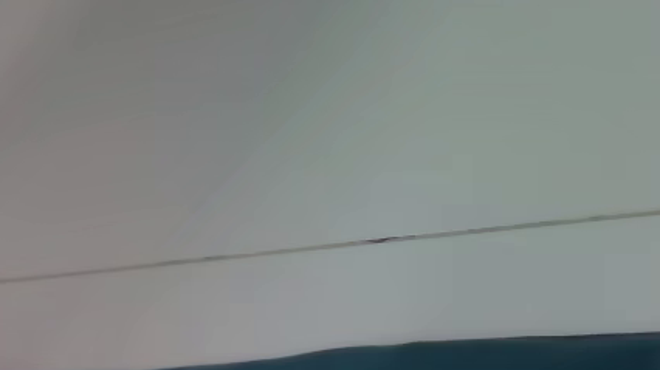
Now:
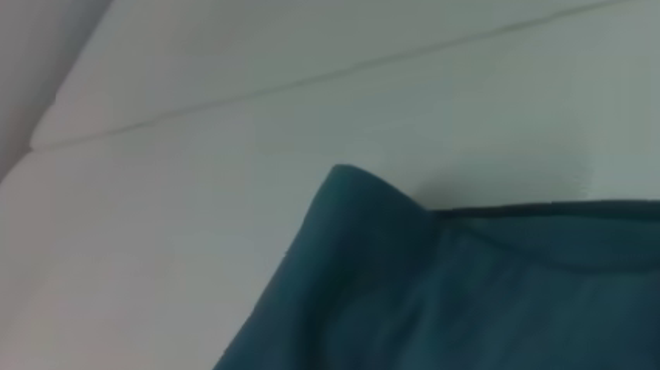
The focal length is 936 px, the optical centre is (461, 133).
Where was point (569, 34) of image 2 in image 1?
[204, 278]
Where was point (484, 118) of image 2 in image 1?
[118, 343]
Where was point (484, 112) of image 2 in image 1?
[119, 337]
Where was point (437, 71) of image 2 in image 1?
[90, 295]
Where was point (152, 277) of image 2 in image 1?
out of view
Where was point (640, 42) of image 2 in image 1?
[254, 294]
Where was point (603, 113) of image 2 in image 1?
[211, 351]
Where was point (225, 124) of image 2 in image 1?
out of view
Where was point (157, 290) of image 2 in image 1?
out of view
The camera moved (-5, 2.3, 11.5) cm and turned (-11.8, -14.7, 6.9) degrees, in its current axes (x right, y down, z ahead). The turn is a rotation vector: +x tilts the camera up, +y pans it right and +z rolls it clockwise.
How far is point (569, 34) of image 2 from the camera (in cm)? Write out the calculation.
Match in image 1: (204, 278)
Lens distortion: small
Corrected for the turn = (204, 278) rotated by (11.8, 14.7, -6.9) degrees = (459, 96)
Shift in x = 459 - 569 = -110 px
Pixels from centre = 459 - 461 = -2 px
Depth = (focal length * move right - pixels from centre * move ahead) / shift = (936 * (-5) - (-2) * 11.5) / (-110) = (-4680 - (-23)) / (-110) = -4657 / (-110) = 42.3 cm
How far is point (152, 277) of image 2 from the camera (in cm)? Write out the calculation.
Match in image 1: out of view, so can't triangulate
Depth: about 55.1 cm
